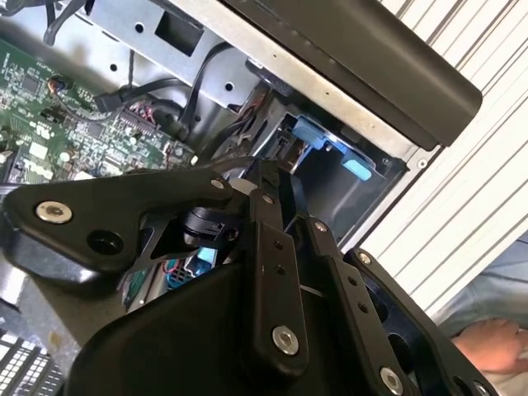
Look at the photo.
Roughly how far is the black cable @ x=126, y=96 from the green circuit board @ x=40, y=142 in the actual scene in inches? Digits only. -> 3.9
